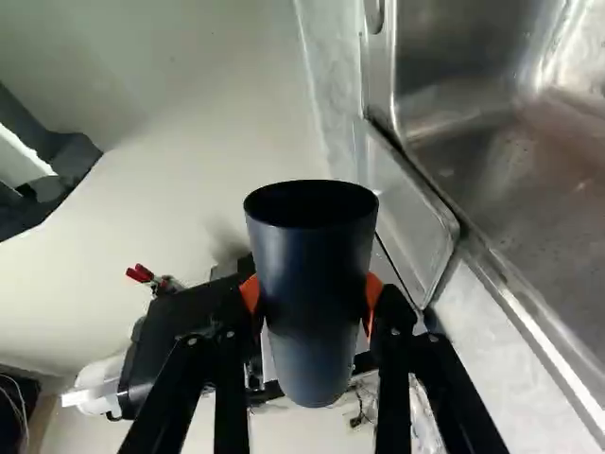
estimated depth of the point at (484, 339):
28 cm.
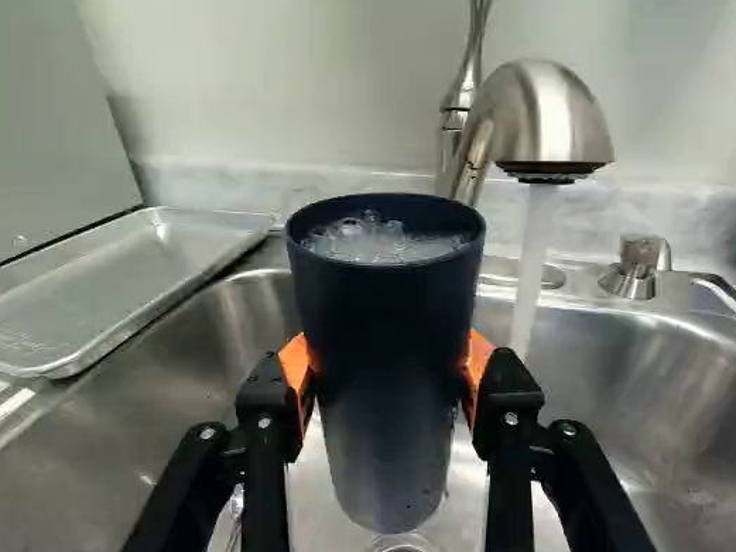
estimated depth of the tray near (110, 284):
42 cm.
